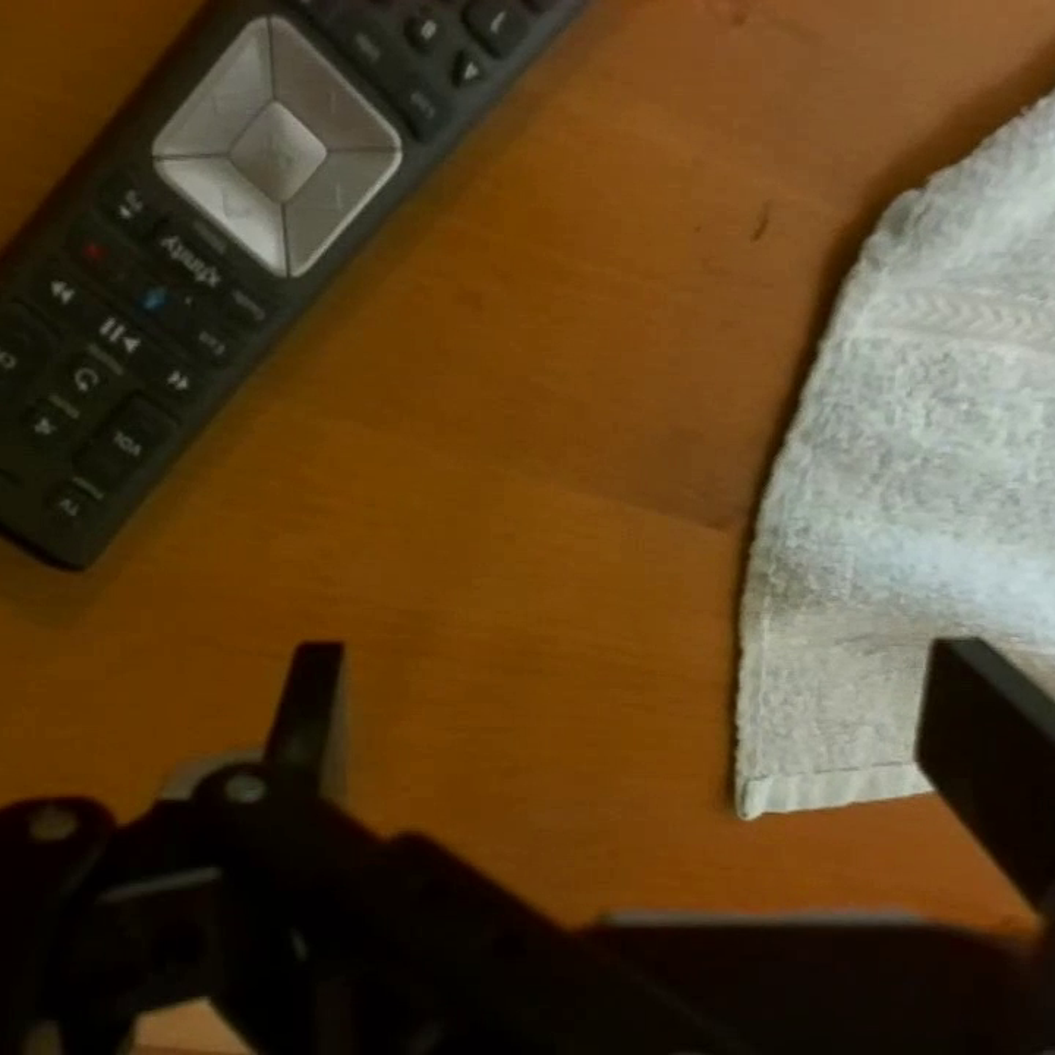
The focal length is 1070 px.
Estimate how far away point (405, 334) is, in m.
0.231
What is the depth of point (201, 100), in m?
0.184
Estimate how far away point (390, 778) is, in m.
0.289
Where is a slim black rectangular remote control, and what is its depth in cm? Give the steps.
Location: (306, 104)
Endpoints: (112, 121), (314, 300)
Size in pixels = sqrt((314 - 112)**2 + (300 - 121)**2) = 270 px
Real size ~ 4.6 cm
Distance from the camera = focal length * real size / size in pixels = 1070 * 4.6 / 270 = 18.2 cm
